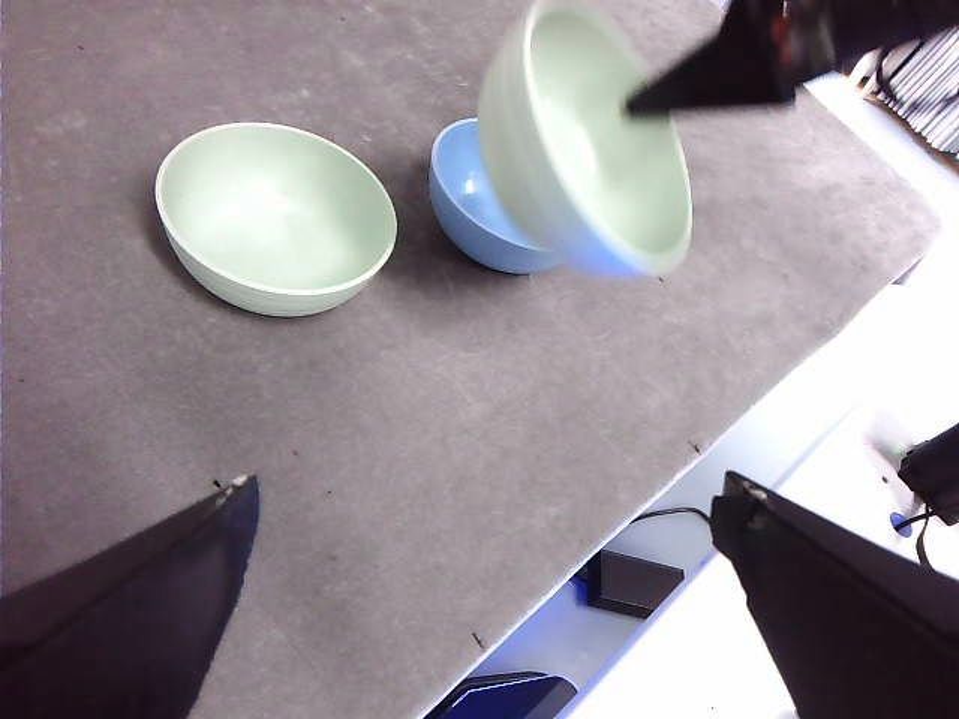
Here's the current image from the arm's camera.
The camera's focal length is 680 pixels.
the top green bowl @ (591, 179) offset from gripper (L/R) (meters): right: 0.06
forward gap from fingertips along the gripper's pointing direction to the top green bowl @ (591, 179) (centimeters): 33
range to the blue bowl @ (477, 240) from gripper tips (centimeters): 36
